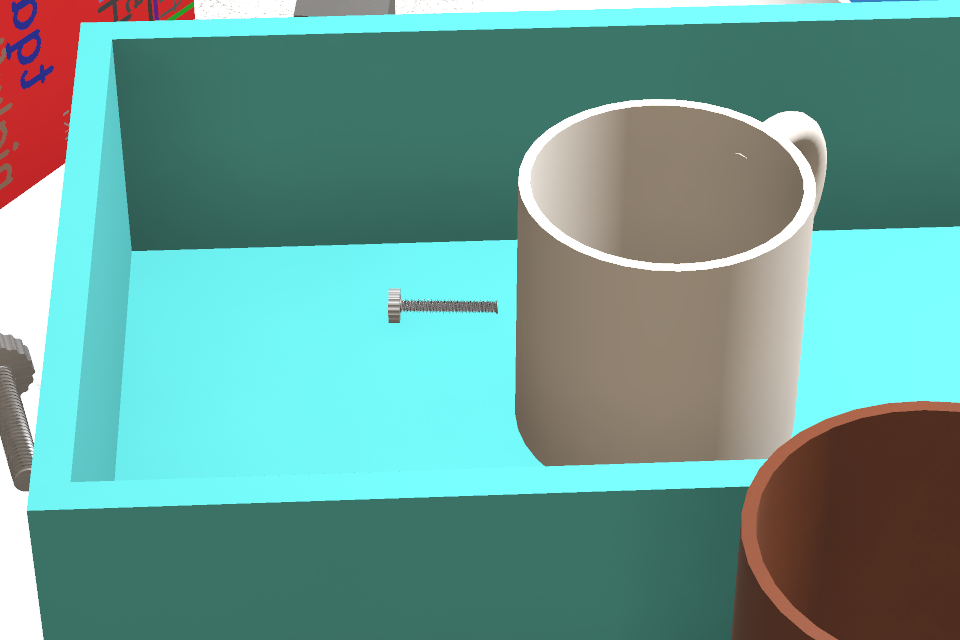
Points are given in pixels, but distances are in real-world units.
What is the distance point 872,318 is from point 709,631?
0.541 feet

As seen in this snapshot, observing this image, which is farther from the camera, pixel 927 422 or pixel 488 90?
pixel 488 90

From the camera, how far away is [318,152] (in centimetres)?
78.4

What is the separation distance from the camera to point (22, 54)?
0.804m

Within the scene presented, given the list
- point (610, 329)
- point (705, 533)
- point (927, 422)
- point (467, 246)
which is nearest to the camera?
point (927, 422)

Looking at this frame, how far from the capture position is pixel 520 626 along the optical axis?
63.7cm

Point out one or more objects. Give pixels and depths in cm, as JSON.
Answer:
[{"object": "mug", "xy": [663, 325], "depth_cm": 68.0}]

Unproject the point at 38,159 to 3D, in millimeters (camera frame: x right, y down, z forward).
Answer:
(-132, -48, 828)

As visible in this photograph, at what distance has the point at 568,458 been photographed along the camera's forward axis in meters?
0.718

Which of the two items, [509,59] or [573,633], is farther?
[509,59]

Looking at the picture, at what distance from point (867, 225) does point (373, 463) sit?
0.575 ft

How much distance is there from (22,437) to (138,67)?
11.1 centimetres

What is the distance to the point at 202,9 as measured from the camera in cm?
91.2

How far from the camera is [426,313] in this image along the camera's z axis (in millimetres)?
779

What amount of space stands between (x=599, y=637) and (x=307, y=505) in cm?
7.9

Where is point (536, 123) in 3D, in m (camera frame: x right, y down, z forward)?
(0.016, -0.055, 0.782)

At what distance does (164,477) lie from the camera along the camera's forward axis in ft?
2.377

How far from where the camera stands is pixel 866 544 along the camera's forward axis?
0.604 metres
